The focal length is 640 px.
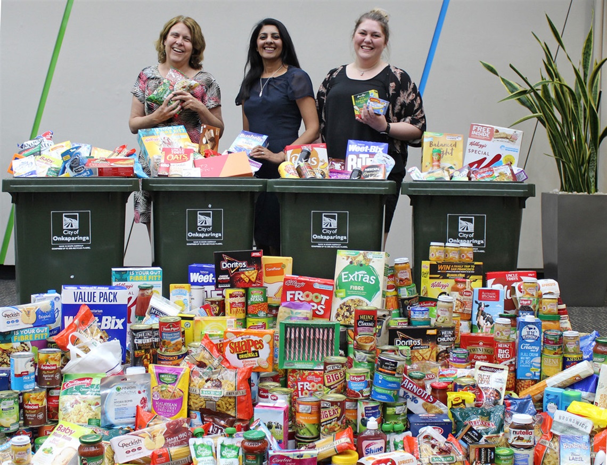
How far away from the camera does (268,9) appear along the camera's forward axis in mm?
6148

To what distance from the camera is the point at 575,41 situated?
6.23 m

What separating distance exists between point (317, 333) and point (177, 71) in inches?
78.3

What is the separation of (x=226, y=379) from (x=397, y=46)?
4702 millimetres

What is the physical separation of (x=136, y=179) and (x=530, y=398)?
2026 millimetres

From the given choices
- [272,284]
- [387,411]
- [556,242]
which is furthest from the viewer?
[556,242]

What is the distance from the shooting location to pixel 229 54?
20.2 feet

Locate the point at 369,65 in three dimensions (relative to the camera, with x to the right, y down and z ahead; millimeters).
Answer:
(391, -985, 3770)

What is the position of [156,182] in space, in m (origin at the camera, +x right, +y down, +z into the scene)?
(-0.72, -0.25, 3.15)

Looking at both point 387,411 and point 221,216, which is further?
point 221,216

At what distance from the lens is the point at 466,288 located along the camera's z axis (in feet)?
9.87

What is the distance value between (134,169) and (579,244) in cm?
385

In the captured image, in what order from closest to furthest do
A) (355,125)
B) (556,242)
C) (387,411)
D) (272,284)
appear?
(387,411)
(272,284)
(355,125)
(556,242)

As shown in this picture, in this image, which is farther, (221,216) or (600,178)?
(600,178)

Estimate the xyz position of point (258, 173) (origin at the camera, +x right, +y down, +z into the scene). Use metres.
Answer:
(-0.27, -0.36, 3.90)

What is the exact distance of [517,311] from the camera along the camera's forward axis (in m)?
2.87

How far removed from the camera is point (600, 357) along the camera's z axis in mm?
2500

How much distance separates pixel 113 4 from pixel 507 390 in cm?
519

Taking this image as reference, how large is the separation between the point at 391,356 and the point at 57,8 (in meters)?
5.26

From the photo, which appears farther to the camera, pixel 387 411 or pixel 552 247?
pixel 552 247

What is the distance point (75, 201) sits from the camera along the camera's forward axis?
3068mm

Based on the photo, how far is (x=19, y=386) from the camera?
7.27 feet

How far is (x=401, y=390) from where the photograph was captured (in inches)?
92.0
